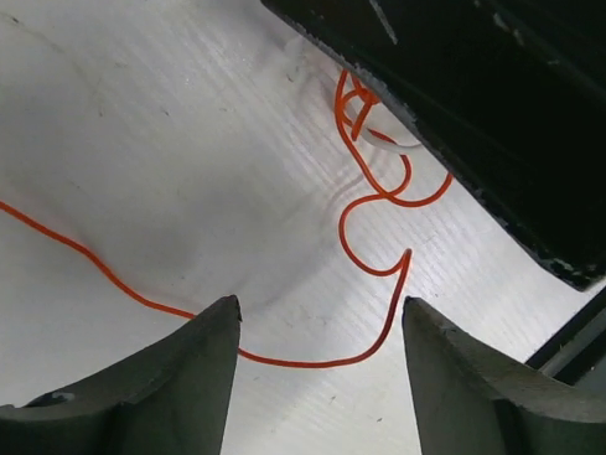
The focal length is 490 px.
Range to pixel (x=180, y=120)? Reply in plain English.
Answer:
From the viewpoint of this photo, pixel (x=180, y=120) is 14.3 centimeters away.
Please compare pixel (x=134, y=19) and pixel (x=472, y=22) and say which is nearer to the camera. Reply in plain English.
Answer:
In the depth comparison of pixel (x=134, y=19) and pixel (x=472, y=22), the closer one is pixel (x=472, y=22).
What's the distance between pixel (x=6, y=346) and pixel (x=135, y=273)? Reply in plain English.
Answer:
Measured in 3D, the distance from pixel (x=6, y=346) to pixel (x=135, y=273) is 4.5 centimeters.
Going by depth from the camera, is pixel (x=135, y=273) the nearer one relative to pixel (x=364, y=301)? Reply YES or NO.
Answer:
YES.
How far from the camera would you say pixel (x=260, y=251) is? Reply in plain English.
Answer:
The scene depth at pixel (x=260, y=251) is 16.6 centimeters.
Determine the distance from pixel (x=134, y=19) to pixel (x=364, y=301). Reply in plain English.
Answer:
The actual distance between pixel (x=134, y=19) and pixel (x=364, y=301) is close to 12.1 centimeters.
